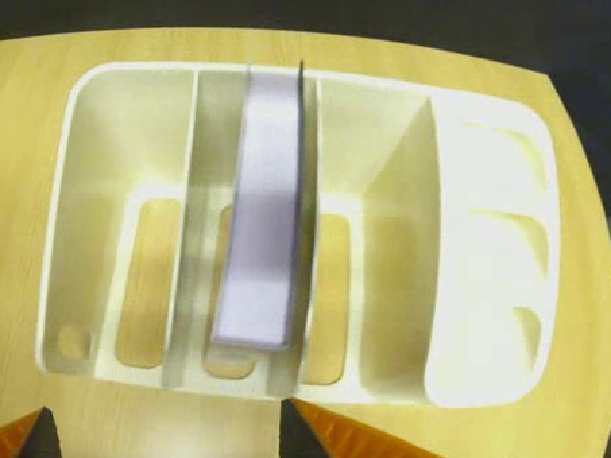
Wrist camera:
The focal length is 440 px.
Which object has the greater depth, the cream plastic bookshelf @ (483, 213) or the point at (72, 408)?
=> The point at (72, 408).
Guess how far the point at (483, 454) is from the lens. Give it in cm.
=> About 35.3 centimetres.
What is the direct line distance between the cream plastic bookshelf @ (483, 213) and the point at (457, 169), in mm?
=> About 36 millimetres.
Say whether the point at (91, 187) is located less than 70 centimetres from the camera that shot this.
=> Yes.
